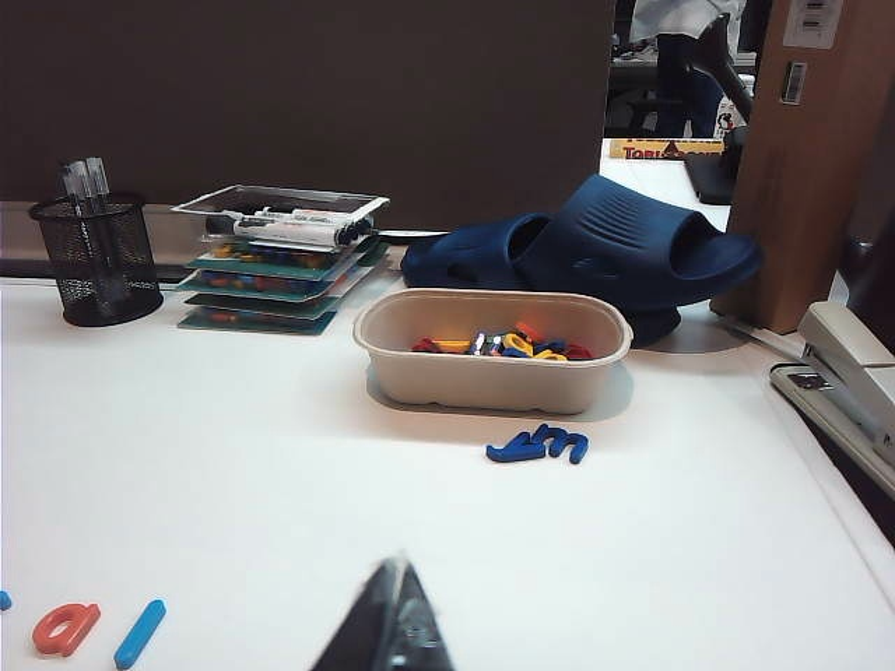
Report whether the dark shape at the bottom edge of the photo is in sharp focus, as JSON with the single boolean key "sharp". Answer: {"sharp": false}
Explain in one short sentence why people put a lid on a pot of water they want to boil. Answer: A lid traps heat so the water boils faster.
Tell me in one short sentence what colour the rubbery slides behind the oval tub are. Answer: The slides are dark blue.
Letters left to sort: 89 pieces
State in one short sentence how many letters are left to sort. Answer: There are 89 pieces left to sort.
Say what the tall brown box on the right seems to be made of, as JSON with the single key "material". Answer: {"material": "cardboard"}
What is the fingertip distance to the stapler @ (x=846, y=369) in centimeters? Leave out the unit. Answer: 38.9
